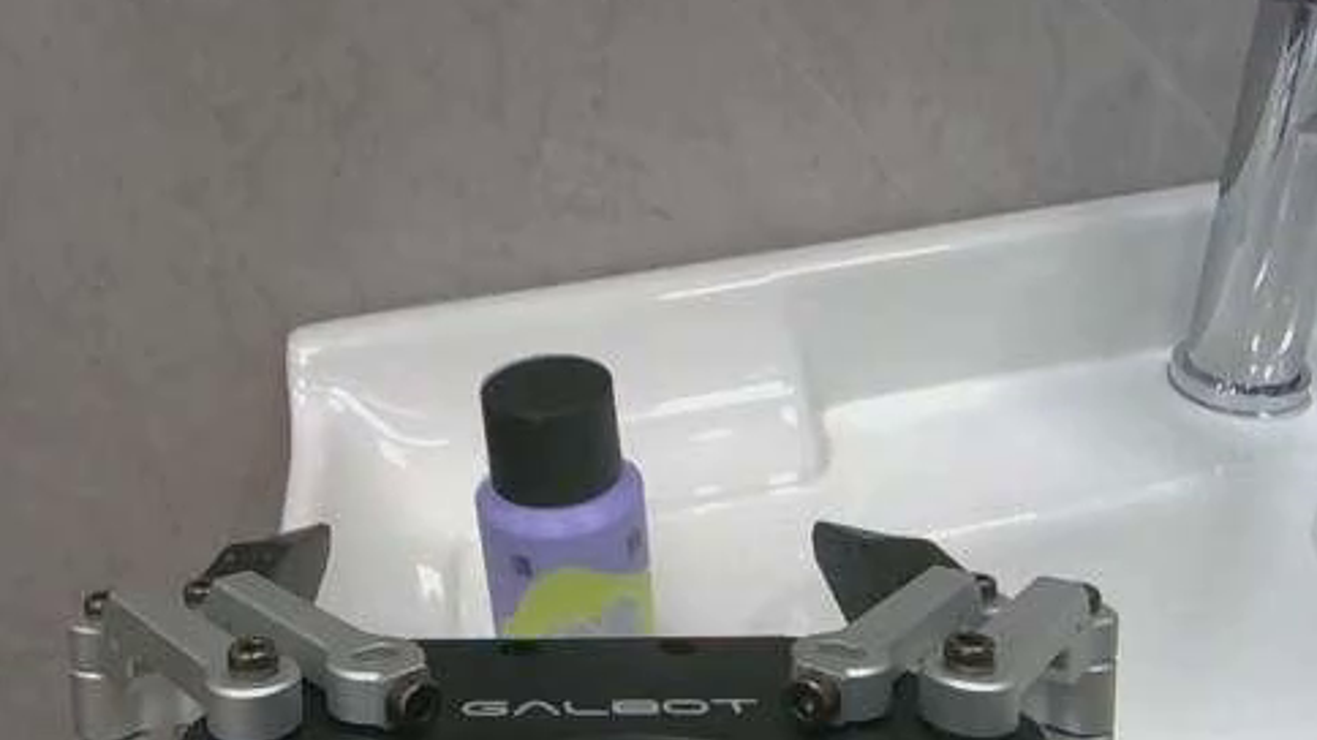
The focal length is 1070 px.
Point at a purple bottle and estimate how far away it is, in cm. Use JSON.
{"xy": [559, 496], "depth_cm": 26.0}
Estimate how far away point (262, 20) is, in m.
0.41
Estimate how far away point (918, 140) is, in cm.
46.2
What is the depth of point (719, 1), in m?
0.43
